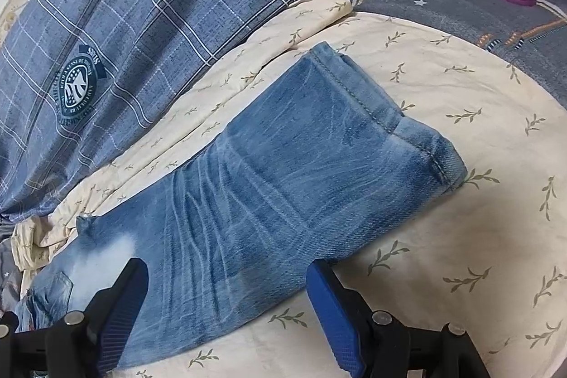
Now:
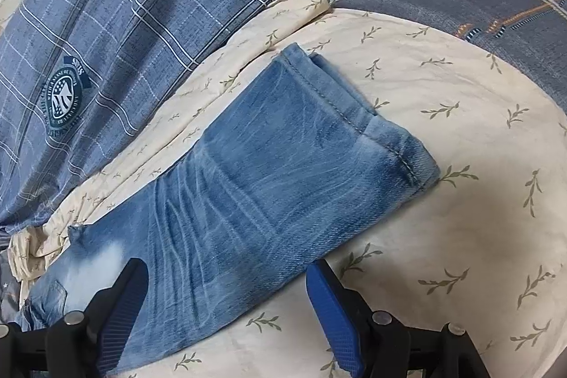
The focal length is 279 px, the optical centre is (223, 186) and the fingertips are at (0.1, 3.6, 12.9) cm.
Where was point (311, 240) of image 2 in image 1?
[346, 235]
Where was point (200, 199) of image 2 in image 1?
[223, 192]
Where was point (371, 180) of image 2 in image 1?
[403, 177]
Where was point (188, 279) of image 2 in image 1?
[209, 273]
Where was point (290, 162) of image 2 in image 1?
[319, 158]
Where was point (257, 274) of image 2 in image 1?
[286, 268]
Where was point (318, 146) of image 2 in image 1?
[346, 143]
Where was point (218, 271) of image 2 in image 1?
[243, 265]
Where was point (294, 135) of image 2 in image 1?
[322, 132]
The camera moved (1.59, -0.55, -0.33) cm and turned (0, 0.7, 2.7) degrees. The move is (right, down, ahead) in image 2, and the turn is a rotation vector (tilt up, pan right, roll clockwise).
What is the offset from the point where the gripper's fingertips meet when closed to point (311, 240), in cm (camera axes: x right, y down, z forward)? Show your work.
Match in image 1: (346, 235)
Lens distortion: too large to triangulate
Depth by eye ≈ 12.6 cm
Right of the camera ≈ 4.2 cm
Down from the camera ≈ 2.6 cm
From the fingertips = (right, down, depth) - fingertips = (4.2, 2.6, 12.6) - (0.1, 3.6, 12.9) = (4.1, -1.0, -0.3) cm
Is that point where the fingertips would close? maybe
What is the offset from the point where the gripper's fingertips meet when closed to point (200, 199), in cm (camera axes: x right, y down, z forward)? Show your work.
Match in image 1: (223, 192)
Lens distortion: small
Corrected for the turn = (223, 192) rotated by (0, -0.7, -2.7) degrees = (220, 192)
Shift in x = 220 - 200 = 20 px
Pixels from centre = 220 - 223 = -3 px
Depth = (focal length · move right - pixels from centre · move ahead) / shift = (279 · 1.59 - (-3) · (-0.33)) / 20 = (443.61 - 0.99) / 20 = 442.62 / 20 = 22.1 cm
Right of the camera = (x - centre x) · depth / focal length = (200 - 223) · 22.1 / 279 = -1.8 cm
Down from the camera = (y - centre y) · depth / focal length = (199 - 186) · 22.1 / 279 = 1.0 cm
From the fingertips = (right, down, depth) - fingertips = (-1.8, 1.0, 22.1) - (0.1, 3.6, 12.9) = (-1.9, -2.6, 9.2) cm
Is that point where the fingertips would close? no
